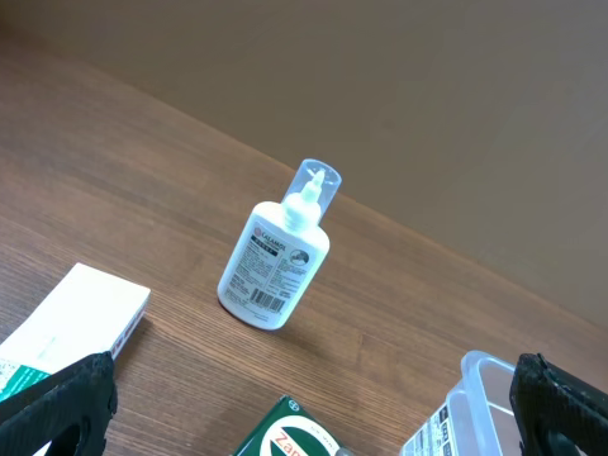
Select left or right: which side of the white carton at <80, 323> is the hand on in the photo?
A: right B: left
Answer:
A
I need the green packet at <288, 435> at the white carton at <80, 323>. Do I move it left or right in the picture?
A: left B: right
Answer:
A
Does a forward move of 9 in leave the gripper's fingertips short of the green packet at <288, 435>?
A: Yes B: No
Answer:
B
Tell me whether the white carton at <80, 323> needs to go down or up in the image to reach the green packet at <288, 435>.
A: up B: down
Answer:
B
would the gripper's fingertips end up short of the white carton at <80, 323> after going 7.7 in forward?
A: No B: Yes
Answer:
A
